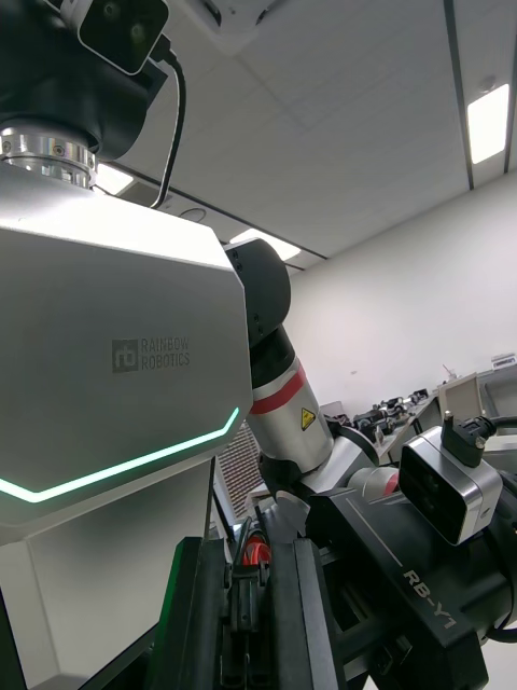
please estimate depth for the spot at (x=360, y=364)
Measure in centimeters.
560.8 centimeters
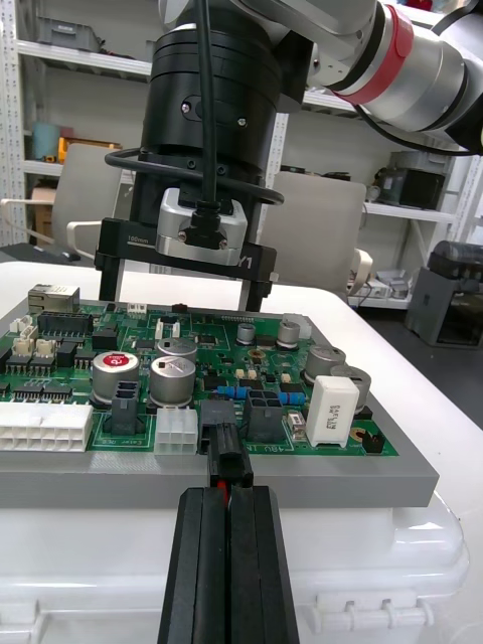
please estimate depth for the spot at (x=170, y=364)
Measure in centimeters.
16.7 centimeters
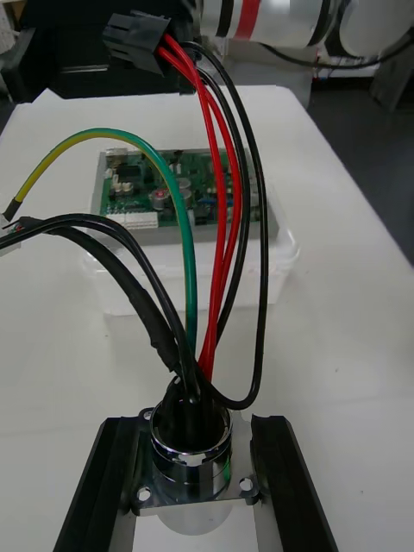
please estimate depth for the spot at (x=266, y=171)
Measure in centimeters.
69.6 centimeters
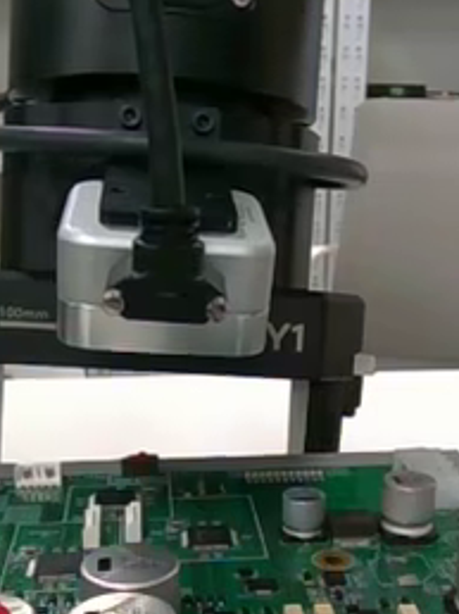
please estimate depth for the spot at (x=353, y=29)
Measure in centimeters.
251.8 centimeters
